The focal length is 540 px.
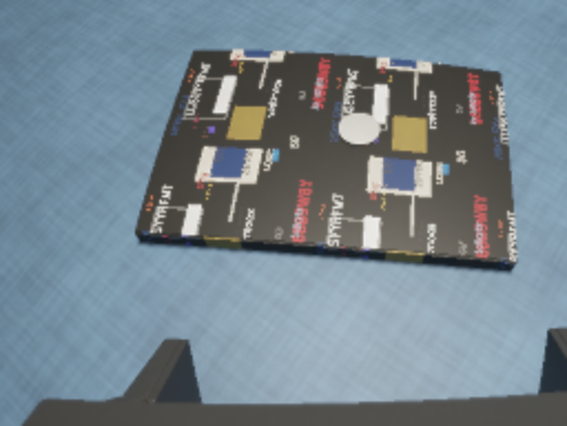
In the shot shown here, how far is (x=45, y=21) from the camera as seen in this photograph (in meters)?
0.420

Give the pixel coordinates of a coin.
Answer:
[359, 129]

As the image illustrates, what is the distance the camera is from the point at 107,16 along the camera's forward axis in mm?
410

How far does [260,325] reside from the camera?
26.9 cm

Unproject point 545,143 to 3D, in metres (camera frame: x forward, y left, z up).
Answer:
(0.313, -0.164, 0.049)

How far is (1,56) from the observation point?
0.404 m

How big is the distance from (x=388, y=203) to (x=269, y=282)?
7.6 centimetres

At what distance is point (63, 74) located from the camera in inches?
14.98

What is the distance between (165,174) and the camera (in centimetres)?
30.8

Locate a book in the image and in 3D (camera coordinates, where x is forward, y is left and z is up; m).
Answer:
[322,189], at (0.293, -0.021, 0.013)

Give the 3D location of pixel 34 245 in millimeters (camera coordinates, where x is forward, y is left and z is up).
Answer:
(307, 153, -15)

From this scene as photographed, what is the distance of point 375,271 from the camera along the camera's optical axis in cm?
27.8

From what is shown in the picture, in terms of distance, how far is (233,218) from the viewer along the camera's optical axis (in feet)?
0.948
